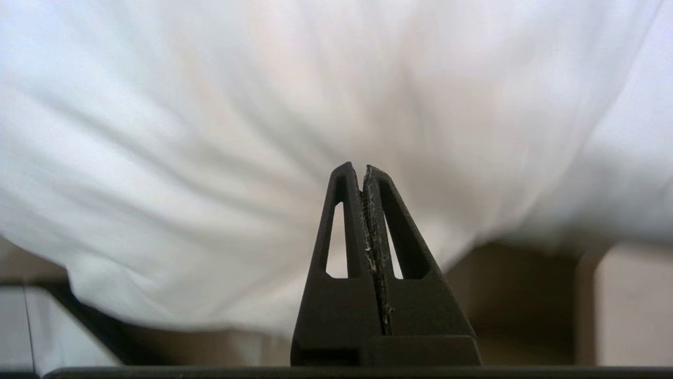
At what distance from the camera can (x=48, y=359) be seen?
427 mm

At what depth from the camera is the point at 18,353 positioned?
42.6 cm

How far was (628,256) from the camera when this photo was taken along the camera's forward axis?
0.230m

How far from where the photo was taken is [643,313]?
0.221 meters

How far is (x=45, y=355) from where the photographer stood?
0.427m

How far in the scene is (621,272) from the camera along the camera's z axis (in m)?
0.228

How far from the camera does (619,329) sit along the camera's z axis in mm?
218

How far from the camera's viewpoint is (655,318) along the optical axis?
221 mm
